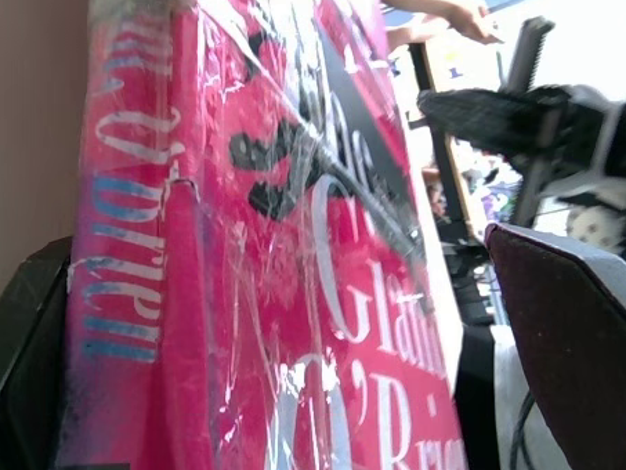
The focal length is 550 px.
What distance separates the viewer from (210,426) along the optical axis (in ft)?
0.24

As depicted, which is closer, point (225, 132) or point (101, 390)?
point (101, 390)

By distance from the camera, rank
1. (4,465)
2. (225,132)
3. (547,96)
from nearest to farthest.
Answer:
(4,465)
(225,132)
(547,96)

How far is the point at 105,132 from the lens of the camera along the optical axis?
0.241 ft

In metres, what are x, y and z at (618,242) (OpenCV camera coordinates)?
(0.171, 0.004, 0.321)

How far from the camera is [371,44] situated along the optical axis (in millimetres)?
221

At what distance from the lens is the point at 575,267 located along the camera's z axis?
81 millimetres

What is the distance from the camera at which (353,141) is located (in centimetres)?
16.6

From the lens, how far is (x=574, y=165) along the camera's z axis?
295 millimetres

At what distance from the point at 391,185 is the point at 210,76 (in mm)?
113

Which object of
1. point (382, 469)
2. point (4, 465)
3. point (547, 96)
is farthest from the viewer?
point (547, 96)

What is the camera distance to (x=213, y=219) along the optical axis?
0.08 metres

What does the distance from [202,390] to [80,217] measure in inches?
1.11

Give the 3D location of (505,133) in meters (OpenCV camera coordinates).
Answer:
(0.101, -0.054, 0.296)

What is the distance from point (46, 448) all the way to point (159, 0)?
0.221 feet

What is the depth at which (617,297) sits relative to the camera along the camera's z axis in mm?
74

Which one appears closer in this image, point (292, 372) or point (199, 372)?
point (199, 372)

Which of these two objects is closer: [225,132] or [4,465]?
[4,465]

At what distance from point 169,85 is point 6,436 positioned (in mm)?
51

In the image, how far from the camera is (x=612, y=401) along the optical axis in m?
0.07

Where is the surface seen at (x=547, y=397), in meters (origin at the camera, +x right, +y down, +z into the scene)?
(0.037, 0.026, 0.091)

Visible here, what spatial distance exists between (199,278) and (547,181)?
27.1 centimetres

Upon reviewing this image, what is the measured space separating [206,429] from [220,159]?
0.04m
